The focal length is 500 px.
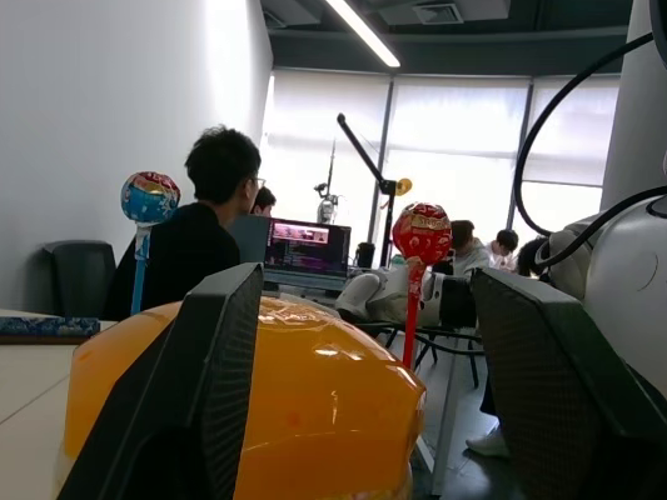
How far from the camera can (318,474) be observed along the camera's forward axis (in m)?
0.14

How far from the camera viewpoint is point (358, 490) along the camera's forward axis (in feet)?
0.47

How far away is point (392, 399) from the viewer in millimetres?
151

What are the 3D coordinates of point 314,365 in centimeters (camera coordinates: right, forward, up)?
(-0.6, 14.7, -3.5)

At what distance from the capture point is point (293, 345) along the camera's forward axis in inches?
6.02

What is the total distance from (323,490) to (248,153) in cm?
115.3

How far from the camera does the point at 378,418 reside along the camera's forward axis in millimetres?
145

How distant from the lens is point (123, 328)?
0.603 ft

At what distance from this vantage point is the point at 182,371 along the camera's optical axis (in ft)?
0.21

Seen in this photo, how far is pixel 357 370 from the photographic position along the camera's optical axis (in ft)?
0.50

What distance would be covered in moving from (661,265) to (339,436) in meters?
0.16

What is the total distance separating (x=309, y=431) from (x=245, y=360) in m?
0.06

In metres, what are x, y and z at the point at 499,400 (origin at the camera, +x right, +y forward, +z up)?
(0.031, 0.091, -0.028)

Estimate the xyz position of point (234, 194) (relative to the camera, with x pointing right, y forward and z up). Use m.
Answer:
(-0.247, 1.232, 0.139)

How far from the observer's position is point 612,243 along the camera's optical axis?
252 mm

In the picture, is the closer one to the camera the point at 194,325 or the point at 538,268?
the point at 194,325

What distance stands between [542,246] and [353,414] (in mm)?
272

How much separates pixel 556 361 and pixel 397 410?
8.8 centimetres

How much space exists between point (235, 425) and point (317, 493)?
7.6 cm
